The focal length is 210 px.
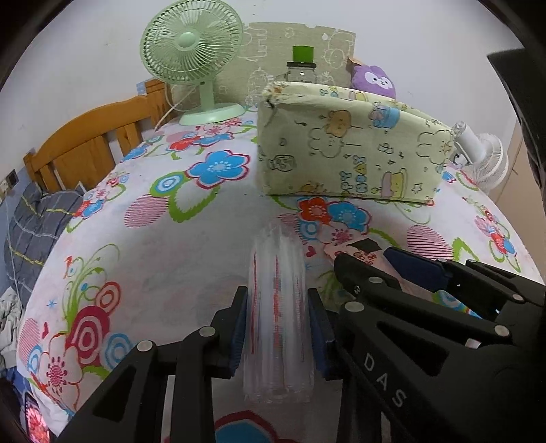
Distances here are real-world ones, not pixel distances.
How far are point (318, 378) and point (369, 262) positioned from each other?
0.084m

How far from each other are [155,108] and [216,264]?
24.17 inches

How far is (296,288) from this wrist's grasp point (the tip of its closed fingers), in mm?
26

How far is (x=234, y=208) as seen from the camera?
19.2 cm

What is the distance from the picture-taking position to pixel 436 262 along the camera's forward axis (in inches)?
3.94

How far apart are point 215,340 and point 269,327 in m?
0.029

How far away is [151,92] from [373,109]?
0.627 m

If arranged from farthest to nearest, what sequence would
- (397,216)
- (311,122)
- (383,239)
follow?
1. (397,216)
2. (383,239)
3. (311,122)

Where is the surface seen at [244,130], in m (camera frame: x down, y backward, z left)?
(-0.201, -0.353, 0.057)

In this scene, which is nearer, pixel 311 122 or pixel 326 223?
pixel 311 122

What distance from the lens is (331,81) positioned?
0.495m

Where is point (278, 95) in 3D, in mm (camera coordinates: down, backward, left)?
(-104, -127, -3)

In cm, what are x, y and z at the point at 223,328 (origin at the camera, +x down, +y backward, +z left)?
(3.6, -7.7, 2.1)

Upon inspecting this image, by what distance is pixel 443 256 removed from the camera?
15.0 centimetres

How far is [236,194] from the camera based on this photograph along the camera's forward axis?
20.8 centimetres

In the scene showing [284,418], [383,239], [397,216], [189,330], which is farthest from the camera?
[397,216]

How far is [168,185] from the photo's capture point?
226 mm

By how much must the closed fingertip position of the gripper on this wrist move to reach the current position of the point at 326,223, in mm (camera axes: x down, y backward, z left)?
(-47, -47, -45)

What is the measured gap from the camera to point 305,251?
6.13 inches

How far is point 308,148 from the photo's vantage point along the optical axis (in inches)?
6.30

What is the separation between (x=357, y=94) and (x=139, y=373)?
0.353 metres

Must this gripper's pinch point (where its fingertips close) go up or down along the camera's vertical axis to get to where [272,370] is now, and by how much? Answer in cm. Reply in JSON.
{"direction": "down", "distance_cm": 2.3}

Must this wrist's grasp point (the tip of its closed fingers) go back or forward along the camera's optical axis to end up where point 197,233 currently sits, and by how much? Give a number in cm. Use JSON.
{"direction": "forward", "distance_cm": 3.9}

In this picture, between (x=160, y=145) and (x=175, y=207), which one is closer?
(x=175, y=207)

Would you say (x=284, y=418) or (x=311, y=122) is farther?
(x=311, y=122)

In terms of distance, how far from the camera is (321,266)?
0.480 feet

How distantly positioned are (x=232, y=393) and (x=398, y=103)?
0.370 m
